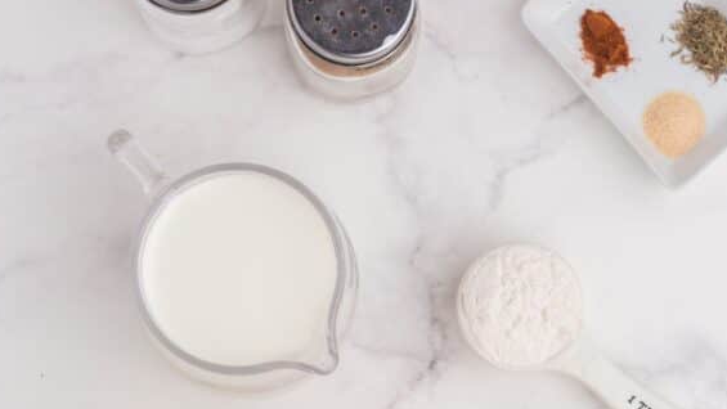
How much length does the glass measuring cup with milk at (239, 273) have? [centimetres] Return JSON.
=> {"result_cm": 11.6}
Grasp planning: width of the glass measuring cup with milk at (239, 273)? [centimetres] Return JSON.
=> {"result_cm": 7.8}
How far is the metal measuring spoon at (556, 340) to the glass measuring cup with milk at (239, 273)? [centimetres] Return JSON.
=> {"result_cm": 12.3}
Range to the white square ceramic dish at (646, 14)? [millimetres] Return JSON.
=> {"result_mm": 710}
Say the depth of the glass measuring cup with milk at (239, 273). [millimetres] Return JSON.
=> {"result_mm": 660}
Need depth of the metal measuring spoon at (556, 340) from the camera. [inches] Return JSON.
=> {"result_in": 27.2}
